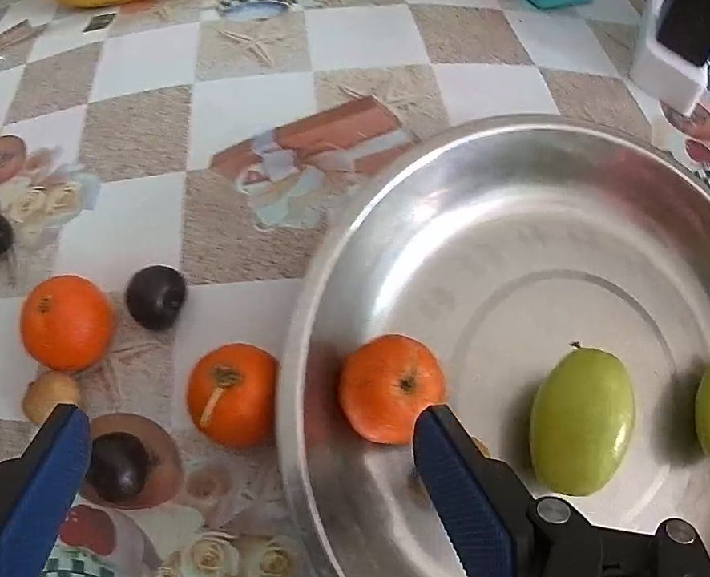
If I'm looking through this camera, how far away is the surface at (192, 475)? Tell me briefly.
Looks like 16.8 centimetres.
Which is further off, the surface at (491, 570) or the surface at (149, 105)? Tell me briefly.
The surface at (149, 105) is further away.
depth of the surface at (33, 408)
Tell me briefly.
About 15.7 centimetres.
